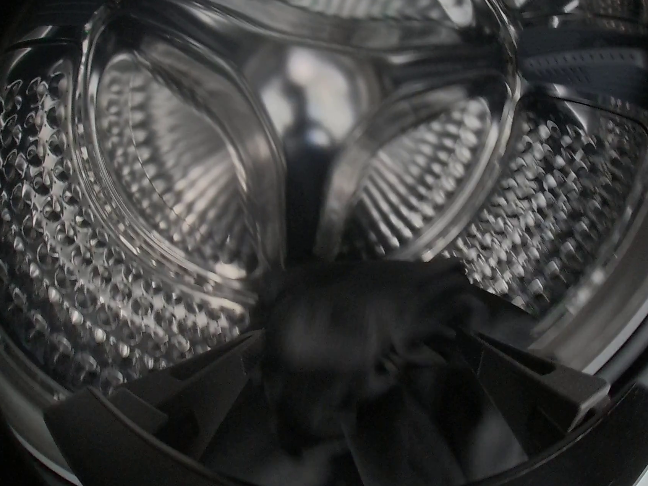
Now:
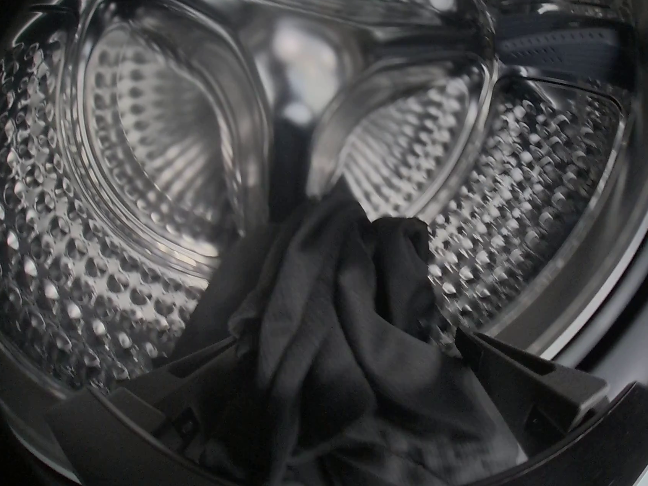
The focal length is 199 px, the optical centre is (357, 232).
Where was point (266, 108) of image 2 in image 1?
[278, 145]
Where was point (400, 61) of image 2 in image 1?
[418, 88]
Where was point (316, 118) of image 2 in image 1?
[332, 149]
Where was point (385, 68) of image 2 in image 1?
[402, 97]
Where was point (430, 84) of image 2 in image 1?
[450, 107]
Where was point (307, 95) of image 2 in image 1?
[321, 129]
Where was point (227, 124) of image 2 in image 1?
[239, 159]
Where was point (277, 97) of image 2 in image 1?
[289, 132]
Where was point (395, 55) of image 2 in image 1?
[413, 81]
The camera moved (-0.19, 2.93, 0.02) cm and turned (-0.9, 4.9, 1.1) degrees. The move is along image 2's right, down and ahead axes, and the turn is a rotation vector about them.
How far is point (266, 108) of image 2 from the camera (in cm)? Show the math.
In image 1: (278, 145)
Lens distortion: too large to triangulate
Estimated depth ≈ 13.6 cm
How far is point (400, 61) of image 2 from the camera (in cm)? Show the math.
In image 1: (418, 88)
Lens distortion: too large to triangulate
Estimated depth ≈ 15.0 cm
